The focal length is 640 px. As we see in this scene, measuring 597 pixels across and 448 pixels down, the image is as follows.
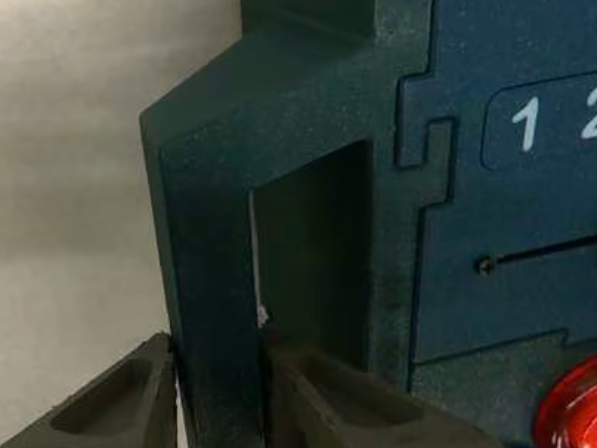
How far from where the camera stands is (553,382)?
0.152 meters

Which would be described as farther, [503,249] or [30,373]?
[30,373]

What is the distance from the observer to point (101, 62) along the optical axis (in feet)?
0.576

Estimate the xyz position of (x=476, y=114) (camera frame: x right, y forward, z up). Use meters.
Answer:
(0.028, 0.113, 0.018)

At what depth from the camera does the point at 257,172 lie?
0.337 feet

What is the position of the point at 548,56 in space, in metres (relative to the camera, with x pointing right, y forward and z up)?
(0.040, 0.115, 0.027)

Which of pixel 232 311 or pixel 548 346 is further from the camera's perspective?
pixel 548 346

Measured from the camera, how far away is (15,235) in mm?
187

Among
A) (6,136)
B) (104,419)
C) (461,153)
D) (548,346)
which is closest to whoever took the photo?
(104,419)

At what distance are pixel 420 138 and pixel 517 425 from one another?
7.9 centimetres

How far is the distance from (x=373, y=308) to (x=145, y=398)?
0.151 feet

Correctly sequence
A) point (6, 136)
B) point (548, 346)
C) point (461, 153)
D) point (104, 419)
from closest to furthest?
point (104, 419) → point (461, 153) → point (548, 346) → point (6, 136)

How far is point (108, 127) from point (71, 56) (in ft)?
0.076

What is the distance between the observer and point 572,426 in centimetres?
15.2

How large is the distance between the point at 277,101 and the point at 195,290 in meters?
0.034

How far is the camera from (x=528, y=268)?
133 mm

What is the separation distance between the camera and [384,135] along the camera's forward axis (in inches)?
4.26

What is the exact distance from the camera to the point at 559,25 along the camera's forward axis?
113mm

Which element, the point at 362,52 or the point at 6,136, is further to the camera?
the point at 6,136

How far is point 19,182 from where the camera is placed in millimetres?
181

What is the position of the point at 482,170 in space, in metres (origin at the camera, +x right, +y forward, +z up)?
(0.031, 0.119, 0.009)

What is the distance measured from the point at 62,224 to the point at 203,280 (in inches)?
4.03

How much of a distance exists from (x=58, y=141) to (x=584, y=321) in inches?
5.53
